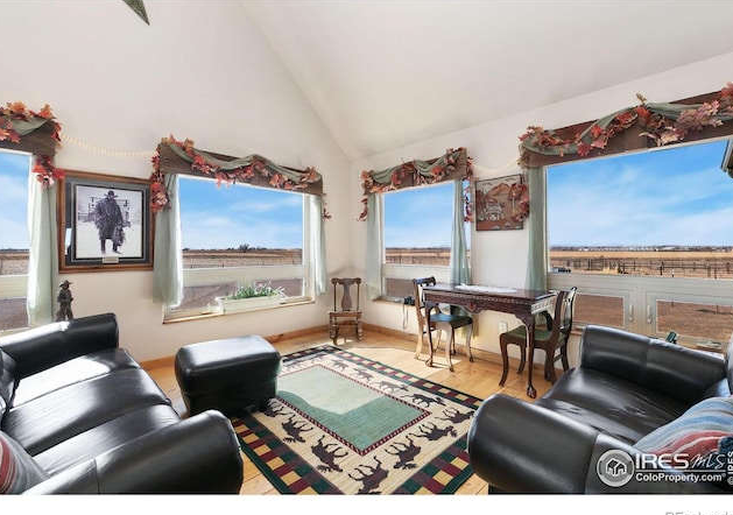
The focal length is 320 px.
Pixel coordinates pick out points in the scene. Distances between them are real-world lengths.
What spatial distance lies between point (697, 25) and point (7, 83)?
5.19m

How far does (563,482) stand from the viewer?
0.83 metres

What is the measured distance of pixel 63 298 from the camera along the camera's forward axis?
8.55 ft

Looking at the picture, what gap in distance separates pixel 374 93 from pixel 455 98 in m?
0.98

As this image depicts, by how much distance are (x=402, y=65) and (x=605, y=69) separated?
1.82 meters

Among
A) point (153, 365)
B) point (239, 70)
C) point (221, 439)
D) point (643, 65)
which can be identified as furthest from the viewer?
point (239, 70)

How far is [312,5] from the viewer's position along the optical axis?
3.29 metres

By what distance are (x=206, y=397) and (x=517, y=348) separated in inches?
114

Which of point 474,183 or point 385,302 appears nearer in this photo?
point 474,183

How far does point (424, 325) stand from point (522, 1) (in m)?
3.01

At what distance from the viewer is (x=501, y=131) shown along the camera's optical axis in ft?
11.1

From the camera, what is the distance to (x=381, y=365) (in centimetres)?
330

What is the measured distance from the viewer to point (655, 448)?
35.1 inches

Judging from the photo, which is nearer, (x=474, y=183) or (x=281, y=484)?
(x=281, y=484)

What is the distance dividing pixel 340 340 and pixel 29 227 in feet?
10.5

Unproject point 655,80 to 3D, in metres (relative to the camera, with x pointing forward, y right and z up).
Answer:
(2.53, 2.31, 1.40)

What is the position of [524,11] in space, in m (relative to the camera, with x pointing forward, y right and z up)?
(2.53, 1.26, 1.96)

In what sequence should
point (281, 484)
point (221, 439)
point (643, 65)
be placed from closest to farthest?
1. point (221, 439)
2. point (281, 484)
3. point (643, 65)

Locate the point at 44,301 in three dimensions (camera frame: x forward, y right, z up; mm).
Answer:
(2647, -2692, -369)

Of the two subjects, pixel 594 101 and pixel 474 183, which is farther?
pixel 474 183

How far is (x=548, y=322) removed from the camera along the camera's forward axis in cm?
298

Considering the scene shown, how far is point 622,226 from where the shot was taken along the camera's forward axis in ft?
9.14

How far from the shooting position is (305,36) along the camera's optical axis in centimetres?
364
